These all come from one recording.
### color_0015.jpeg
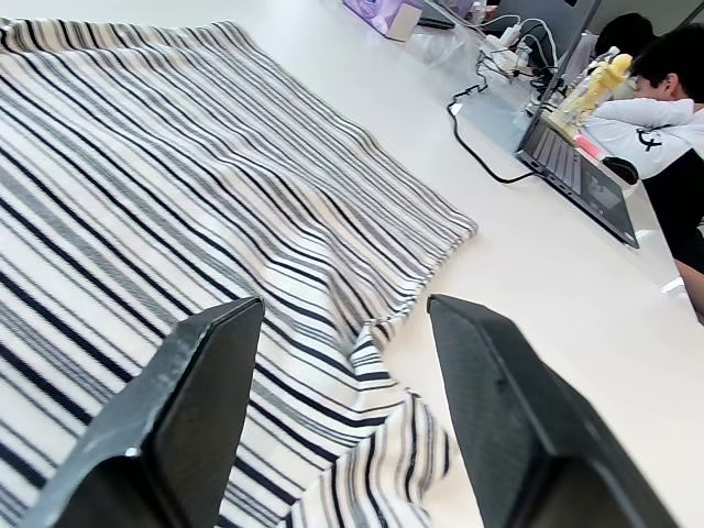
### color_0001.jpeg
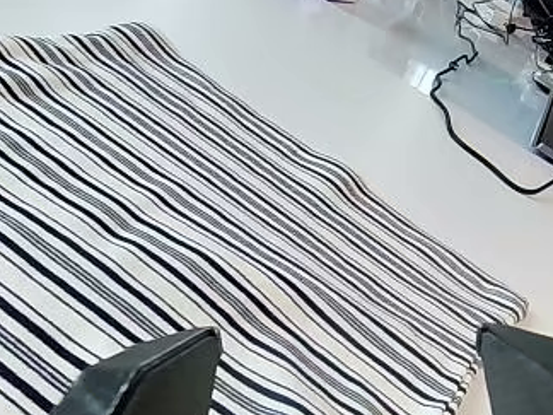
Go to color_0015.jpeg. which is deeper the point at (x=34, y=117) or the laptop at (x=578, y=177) The laptop at (x=578, y=177) is the more distant one.
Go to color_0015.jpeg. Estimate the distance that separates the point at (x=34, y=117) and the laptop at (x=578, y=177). It comes to 74.4 cm.
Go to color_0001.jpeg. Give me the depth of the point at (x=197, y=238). That's 24.5 cm.
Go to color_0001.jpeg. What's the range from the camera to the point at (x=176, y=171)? Depth: 28.8 cm.
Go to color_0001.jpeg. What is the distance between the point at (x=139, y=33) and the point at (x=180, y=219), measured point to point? 18.2 cm
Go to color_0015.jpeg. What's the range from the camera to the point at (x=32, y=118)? Looks like 17.1 cm.
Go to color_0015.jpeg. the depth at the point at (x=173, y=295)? It's 15.2 cm away.
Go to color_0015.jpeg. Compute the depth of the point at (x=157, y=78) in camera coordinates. Close to 23.9 cm.
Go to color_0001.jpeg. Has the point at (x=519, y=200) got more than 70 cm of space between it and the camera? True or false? False
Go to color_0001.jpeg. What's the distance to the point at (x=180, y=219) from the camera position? Estimated at 25.5 cm.
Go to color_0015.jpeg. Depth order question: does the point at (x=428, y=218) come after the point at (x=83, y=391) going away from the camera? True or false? True
